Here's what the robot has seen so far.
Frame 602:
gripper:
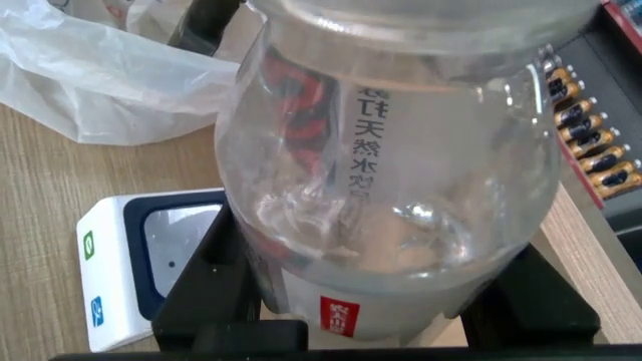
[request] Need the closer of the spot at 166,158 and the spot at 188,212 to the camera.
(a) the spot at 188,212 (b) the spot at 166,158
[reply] (a)
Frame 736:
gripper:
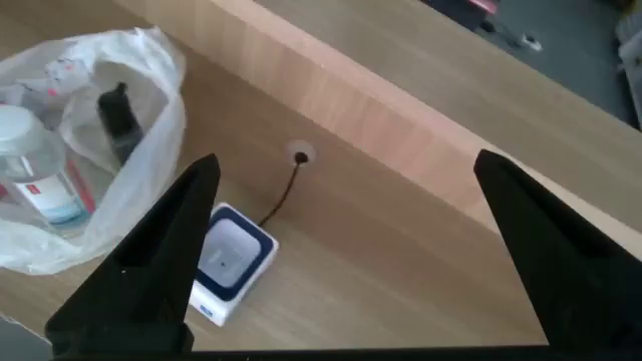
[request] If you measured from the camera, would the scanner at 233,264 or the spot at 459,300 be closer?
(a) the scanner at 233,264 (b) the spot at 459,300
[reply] (a)
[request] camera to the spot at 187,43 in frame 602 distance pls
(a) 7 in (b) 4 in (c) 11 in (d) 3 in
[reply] (c)
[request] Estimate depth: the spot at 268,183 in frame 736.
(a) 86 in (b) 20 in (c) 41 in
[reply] (b)
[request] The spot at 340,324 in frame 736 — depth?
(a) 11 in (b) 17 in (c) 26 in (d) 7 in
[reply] (b)
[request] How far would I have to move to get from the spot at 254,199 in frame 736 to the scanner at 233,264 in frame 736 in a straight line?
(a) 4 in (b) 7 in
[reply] (a)
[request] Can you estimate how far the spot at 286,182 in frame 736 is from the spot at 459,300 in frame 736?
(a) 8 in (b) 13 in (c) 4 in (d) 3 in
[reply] (b)
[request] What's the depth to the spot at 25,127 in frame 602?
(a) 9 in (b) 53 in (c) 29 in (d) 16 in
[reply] (a)
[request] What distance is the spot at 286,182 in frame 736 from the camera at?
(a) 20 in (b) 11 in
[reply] (a)
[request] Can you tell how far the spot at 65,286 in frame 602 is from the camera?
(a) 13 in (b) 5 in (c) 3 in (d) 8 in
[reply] (d)
